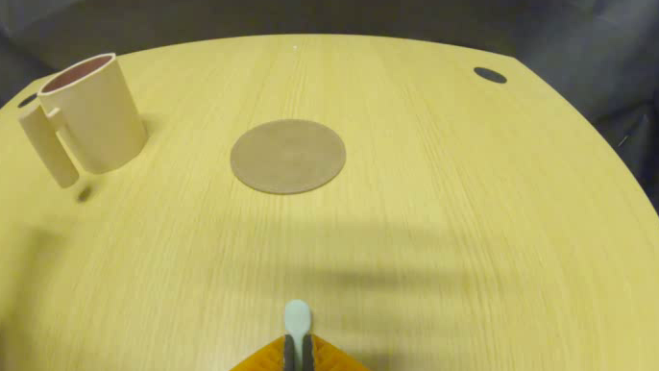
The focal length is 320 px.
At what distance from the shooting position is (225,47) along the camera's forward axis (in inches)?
17.35

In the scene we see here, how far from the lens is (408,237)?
7.50 inches

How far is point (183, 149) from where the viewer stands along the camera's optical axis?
0.817 feet

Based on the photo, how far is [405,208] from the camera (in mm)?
209

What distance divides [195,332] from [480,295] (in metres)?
0.168

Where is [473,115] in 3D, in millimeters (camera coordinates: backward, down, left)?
(-303, -88, -156)

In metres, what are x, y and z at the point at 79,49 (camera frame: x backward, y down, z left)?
(-0.434, -0.353, 0.522)

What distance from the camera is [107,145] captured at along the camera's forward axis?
0.212m

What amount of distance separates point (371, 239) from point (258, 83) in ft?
0.834

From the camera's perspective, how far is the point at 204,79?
0.353m

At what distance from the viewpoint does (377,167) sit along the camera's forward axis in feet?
0.778

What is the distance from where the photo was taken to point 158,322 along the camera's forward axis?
140mm

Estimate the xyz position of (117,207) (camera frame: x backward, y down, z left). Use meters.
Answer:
(-0.199, 0.016, 0.164)

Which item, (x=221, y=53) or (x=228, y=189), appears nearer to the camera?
(x=228, y=189)

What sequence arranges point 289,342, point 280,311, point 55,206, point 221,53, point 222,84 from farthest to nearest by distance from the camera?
point 221,53 > point 222,84 > point 55,206 > point 280,311 > point 289,342

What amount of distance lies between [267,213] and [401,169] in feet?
0.357

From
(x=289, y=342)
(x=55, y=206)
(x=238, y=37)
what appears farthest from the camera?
(x=238, y=37)

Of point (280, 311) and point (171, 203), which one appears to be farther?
point (171, 203)

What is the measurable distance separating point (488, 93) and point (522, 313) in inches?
12.24

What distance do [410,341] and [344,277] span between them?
0.057 m

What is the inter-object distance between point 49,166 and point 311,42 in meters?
0.416

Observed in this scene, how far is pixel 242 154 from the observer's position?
24.4 cm

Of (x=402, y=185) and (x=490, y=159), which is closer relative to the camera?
(x=402, y=185)
